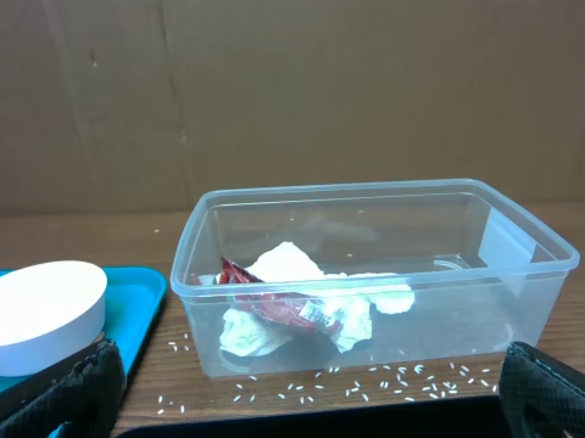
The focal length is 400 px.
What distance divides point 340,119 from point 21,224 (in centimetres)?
51.1

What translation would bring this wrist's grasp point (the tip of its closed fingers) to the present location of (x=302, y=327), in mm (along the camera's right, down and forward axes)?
(4, 50, 212)

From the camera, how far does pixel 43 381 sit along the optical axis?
0.238 feet

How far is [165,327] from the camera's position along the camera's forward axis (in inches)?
15.35

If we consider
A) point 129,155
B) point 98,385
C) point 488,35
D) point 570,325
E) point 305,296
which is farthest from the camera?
point 129,155

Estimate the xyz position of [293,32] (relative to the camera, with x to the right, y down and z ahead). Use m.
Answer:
(0.001, -0.251, 0.528)

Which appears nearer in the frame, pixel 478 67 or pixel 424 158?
pixel 478 67

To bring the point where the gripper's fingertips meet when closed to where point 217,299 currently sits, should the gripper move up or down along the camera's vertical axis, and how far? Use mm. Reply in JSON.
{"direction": "down", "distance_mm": 23}

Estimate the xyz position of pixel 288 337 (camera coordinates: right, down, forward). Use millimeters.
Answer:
(-3, 94, 313)

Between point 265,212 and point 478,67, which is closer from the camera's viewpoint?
point 265,212

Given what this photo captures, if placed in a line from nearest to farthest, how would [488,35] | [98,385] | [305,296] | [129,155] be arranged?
[98,385] → [305,296] → [488,35] → [129,155]

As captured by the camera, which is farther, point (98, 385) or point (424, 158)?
point (424, 158)

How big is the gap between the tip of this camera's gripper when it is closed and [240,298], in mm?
197

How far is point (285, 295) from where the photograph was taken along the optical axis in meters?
0.29

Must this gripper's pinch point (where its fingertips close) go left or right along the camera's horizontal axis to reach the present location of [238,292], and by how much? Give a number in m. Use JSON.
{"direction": "left", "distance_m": 0.042}

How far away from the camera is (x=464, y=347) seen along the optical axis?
1.089ft

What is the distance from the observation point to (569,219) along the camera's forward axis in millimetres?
574

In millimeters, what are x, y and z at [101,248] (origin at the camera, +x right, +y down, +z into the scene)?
(-255, 40, 541)

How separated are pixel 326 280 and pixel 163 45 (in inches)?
16.70

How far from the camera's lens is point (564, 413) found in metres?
0.07

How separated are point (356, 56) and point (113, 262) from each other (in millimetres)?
422

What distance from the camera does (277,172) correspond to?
621 millimetres

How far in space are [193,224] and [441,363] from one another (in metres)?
0.25

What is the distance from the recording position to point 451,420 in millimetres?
252

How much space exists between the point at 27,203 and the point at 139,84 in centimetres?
28.1

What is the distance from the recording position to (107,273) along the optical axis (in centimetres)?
45.4

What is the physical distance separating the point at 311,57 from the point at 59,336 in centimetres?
44.1
